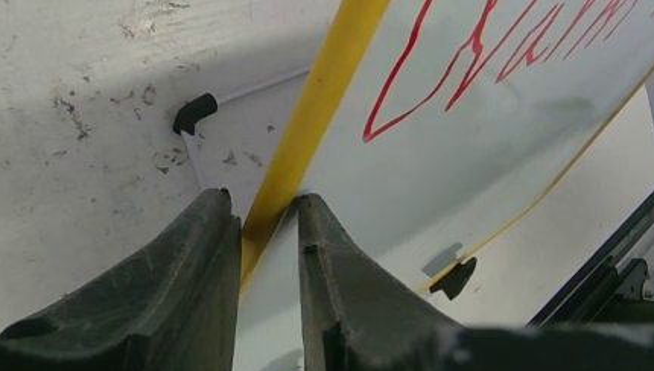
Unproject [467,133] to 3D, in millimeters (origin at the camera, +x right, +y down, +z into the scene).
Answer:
(45, -17, 215)

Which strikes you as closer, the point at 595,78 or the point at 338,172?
the point at 338,172

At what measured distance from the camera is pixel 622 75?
33.8cm

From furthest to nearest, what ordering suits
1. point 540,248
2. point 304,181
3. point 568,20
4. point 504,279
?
1. point 540,248
2. point 504,279
3. point 568,20
4. point 304,181

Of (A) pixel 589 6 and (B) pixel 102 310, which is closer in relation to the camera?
(B) pixel 102 310

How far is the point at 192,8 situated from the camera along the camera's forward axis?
320 mm

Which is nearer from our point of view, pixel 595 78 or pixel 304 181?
pixel 304 181

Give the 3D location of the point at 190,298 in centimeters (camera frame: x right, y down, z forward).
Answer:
(-1.8, 1.5, 8.8)

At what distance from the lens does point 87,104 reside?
0.279 meters

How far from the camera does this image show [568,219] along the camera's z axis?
24.15 inches

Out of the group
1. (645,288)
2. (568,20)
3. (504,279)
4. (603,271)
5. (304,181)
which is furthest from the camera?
(645,288)

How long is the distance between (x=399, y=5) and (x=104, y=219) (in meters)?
0.205

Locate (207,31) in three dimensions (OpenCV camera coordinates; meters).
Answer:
(-0.061, -0.079, 0.327)

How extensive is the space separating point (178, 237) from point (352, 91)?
0.150ft

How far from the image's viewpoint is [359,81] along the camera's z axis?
131 millimetres

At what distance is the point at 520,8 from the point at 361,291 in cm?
10.6

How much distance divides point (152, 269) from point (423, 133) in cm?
10.5

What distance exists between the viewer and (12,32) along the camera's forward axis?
0.839 ft

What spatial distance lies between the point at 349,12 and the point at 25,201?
0.641ft

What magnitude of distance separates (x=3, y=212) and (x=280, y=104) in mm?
159

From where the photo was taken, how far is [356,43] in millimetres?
118

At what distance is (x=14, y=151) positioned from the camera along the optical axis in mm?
257

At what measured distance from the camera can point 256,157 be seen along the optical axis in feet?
1.142
